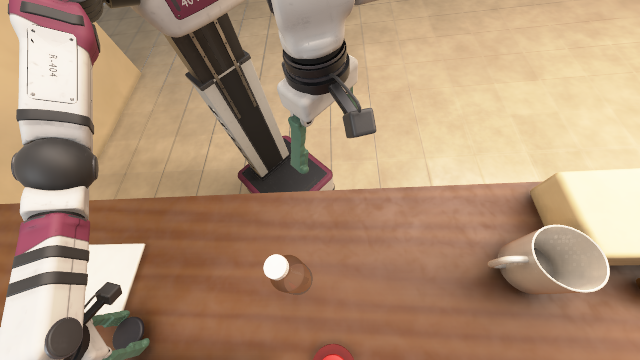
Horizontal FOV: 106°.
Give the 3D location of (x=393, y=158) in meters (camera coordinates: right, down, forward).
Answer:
(0.476, -0.139, 1.585)

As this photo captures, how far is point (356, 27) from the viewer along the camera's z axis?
226.7 centimetres

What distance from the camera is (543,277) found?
37.4 centimetres

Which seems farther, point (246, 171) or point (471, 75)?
point (471, 75)

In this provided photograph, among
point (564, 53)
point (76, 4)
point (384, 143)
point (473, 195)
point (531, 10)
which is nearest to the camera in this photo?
point (76, 4)

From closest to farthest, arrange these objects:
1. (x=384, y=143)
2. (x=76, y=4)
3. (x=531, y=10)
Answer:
(x=76, y=4) → (x=384, y=143) → (x=531, y=10)

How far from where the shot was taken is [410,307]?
461 millimetres

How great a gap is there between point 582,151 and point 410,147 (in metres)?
0.987

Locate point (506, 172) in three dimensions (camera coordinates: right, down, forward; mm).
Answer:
(1110, -45, 1455)

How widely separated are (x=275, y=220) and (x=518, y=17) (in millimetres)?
2769

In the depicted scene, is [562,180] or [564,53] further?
[564,53]

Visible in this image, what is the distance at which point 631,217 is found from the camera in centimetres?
40.7

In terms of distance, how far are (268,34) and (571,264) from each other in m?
2.664

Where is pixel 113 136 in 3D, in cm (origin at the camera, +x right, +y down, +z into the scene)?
(-165.9, -35.0, 196.5)

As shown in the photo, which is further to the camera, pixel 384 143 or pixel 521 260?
pixel 384 143

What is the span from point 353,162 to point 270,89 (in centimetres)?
97.8

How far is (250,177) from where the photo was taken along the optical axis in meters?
1.354

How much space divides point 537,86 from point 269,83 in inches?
78.23

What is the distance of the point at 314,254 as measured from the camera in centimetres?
52.6

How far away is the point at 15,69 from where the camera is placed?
4.639 ft

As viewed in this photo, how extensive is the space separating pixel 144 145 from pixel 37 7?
182.0cm

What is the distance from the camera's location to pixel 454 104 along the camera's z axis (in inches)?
68.13

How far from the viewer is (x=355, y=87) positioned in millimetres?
1915
